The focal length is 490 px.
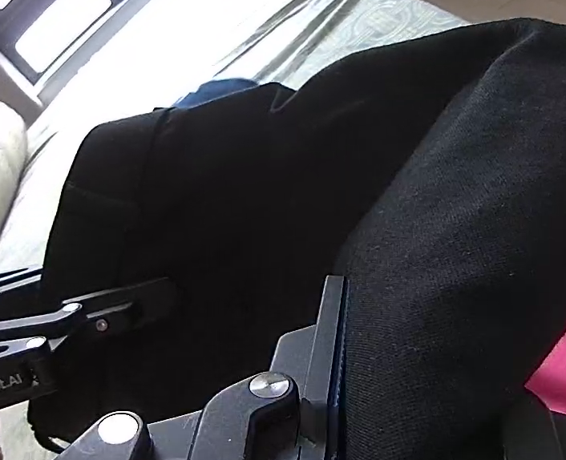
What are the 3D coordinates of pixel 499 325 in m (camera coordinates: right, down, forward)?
(0.039, 0.019, 0.083)

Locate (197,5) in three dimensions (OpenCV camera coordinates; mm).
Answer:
(-185, -440, 909)

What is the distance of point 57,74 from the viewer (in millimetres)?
2155

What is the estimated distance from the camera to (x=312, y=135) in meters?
0.173

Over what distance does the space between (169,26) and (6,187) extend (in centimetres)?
54.7

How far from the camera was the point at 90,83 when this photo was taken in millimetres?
1059

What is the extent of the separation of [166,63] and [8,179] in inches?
22.31

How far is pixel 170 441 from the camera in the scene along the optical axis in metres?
0.079

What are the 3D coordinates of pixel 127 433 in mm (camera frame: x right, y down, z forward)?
(-27, 34, 75)

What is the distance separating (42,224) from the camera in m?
0.771

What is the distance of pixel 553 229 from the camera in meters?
0.086

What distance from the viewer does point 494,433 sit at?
7.6cm

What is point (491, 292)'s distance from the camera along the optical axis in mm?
86

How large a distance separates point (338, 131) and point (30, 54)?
2565mm

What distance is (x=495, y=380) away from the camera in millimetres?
79
